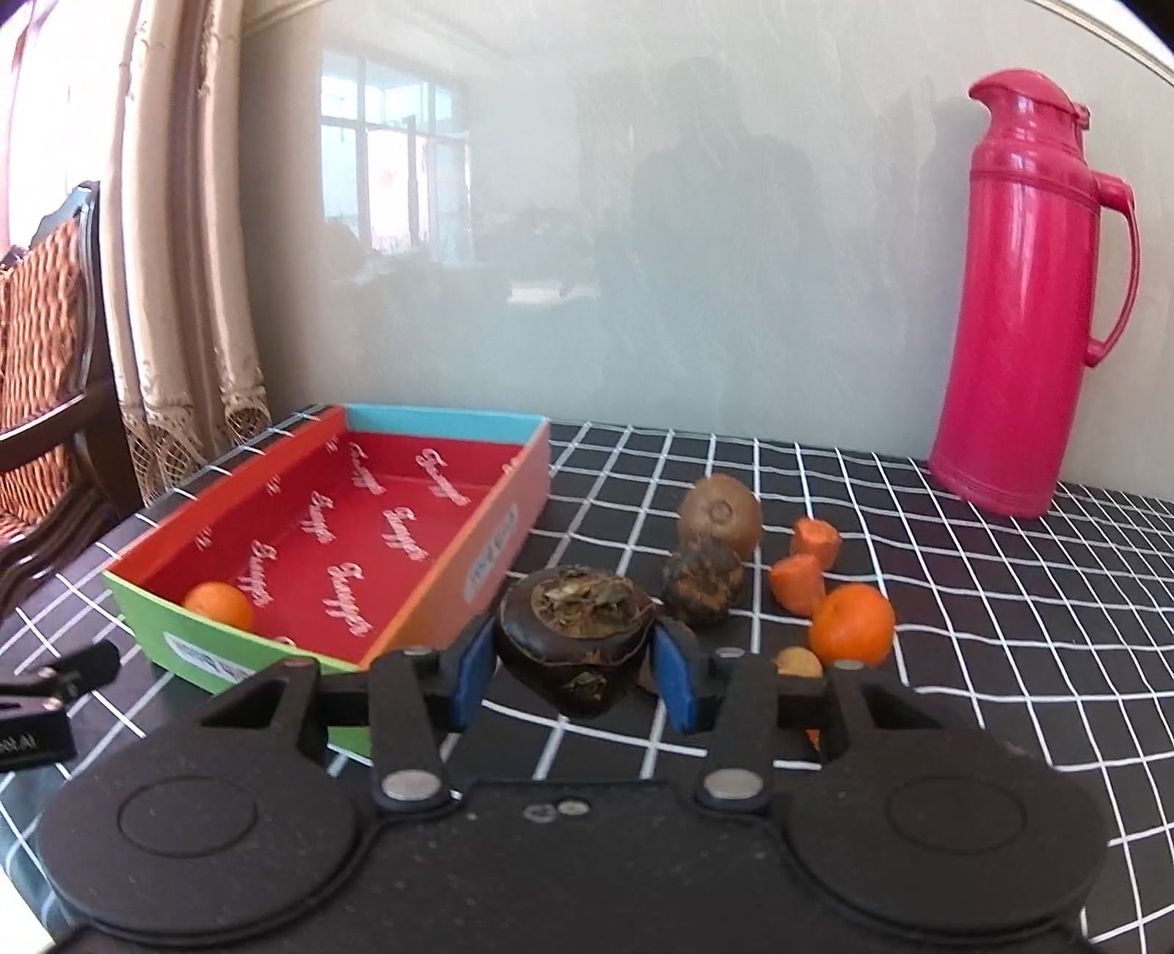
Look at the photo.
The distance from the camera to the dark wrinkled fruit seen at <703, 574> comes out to 26.7 centimeters.
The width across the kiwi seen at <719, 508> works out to 4.6 centimeters.
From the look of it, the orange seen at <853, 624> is 22.3 centimeters from the camera.
